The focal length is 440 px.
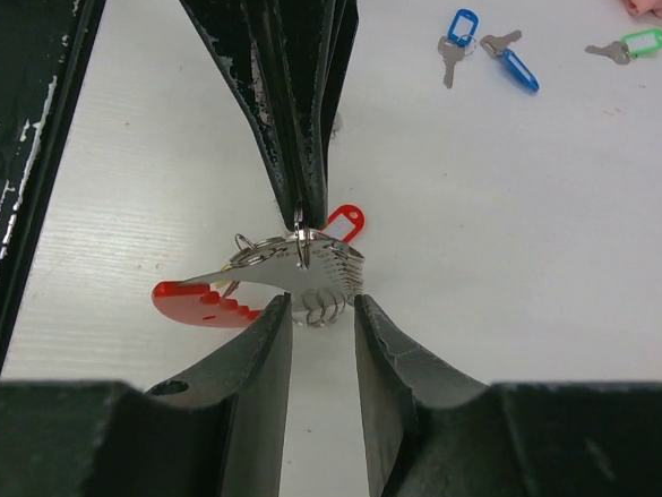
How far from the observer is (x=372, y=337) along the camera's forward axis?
4.08 inches

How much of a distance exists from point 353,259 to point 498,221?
22.0cm

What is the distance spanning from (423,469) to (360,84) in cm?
33.6

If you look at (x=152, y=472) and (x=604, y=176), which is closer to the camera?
(x=152, y=472)

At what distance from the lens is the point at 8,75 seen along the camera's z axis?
0.280 m

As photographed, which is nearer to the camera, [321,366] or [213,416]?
[213,416]

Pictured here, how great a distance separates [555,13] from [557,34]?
0.090 feet

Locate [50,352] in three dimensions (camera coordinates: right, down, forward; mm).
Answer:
(-156, 58, 242)

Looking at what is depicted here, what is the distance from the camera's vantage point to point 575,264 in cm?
35.5

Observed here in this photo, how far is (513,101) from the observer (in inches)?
15.36

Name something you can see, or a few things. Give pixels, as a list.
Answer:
- keyring (303, 242)

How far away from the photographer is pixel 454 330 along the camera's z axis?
310 millimetres

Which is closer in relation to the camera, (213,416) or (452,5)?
(213,416)

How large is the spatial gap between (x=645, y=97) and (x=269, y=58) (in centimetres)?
47.8

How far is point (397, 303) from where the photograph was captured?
304 mm

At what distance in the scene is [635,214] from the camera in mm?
389

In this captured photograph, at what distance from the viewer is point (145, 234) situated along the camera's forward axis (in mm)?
274

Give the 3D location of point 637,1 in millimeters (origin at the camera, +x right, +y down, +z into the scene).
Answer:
(319, -257, 460)
